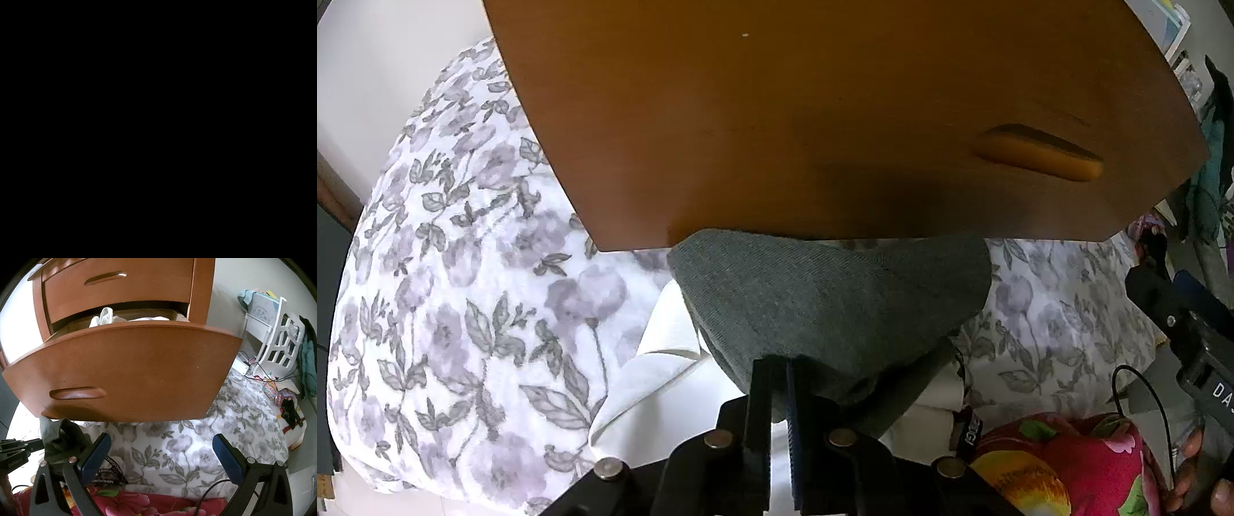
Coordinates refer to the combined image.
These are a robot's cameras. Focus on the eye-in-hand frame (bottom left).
Q1. Give me the depth of the floral bedspread at (178,446). Answer in centimetres.
A1. 28.0

Q2. From this vantage point, how far off is the black lanyard at (111,472)? Answer in centimetres.
A2. 19.4

Q3. Of the pulled-out drawer at (127,377) and the spot at (84,401), is the latter farther from the camera?
A3. Yep

